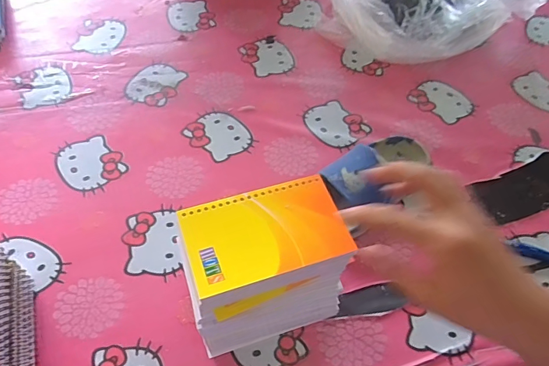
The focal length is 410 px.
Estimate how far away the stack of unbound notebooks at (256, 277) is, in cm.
37.5
